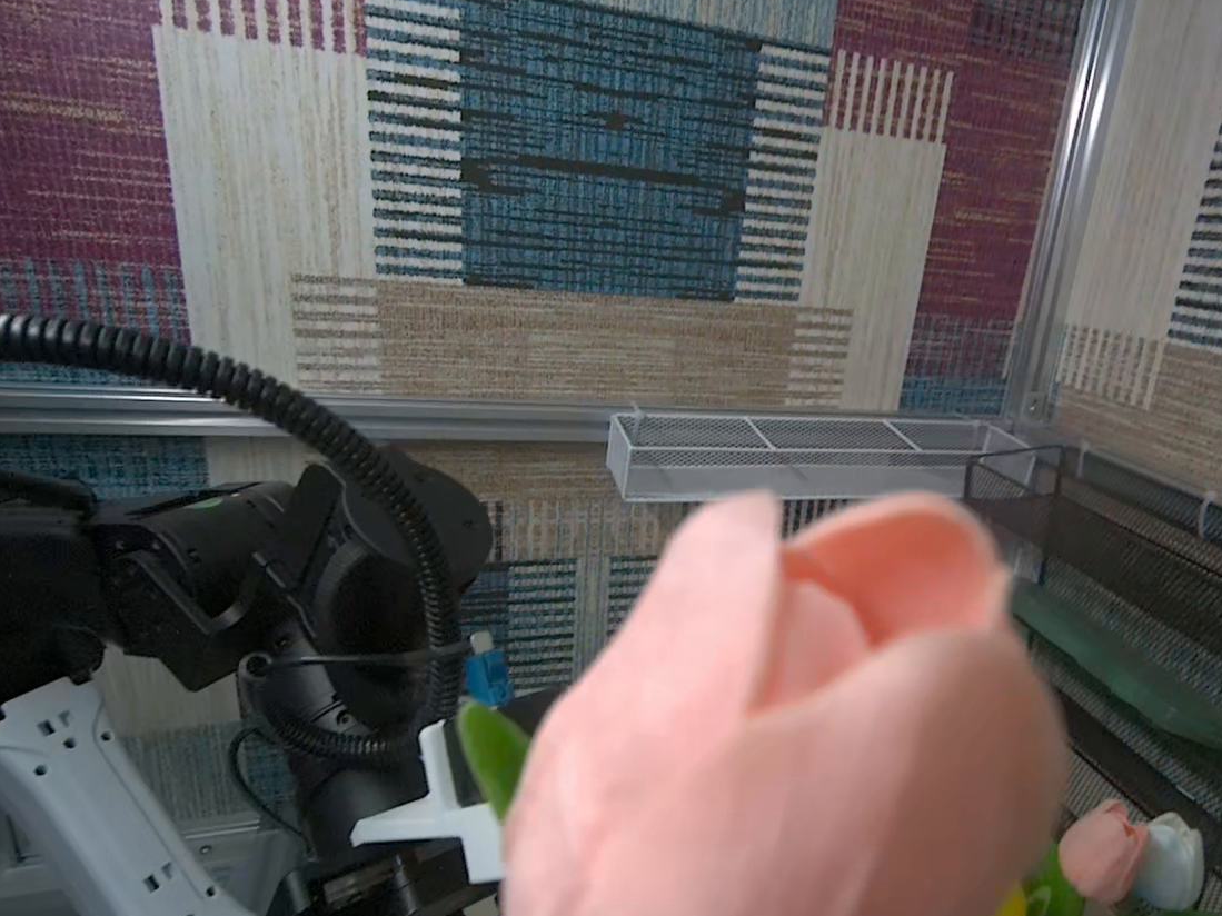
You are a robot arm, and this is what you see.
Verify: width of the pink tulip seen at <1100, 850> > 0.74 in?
yes
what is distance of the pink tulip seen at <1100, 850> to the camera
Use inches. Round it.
14 in
